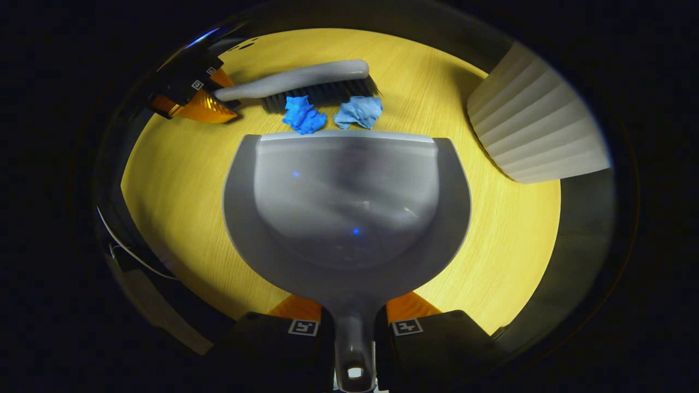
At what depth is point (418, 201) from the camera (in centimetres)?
15.0

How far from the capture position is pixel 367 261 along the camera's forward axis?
14.0 centimetres

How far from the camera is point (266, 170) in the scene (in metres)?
0.151

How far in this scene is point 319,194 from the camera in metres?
0.150

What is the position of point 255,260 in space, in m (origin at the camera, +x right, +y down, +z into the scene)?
(-0.066, 0.047, 0.103)

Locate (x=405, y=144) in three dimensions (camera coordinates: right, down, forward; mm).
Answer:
(52, -60, 152)

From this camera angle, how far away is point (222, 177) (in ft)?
0.549

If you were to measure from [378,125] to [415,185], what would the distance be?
0.093m

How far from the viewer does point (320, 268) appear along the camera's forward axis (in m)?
0.133

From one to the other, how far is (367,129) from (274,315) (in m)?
0.205

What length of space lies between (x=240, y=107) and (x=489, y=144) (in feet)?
1.126

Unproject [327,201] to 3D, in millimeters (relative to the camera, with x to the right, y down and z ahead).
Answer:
(-19, 0, 149)

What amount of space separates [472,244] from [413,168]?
12.5cm

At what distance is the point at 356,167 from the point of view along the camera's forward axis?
0.153 meters

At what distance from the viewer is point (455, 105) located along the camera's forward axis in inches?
7.54

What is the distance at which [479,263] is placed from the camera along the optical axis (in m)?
0.159

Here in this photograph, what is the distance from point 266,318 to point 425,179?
6.76 inches

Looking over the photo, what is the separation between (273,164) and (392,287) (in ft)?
0.511
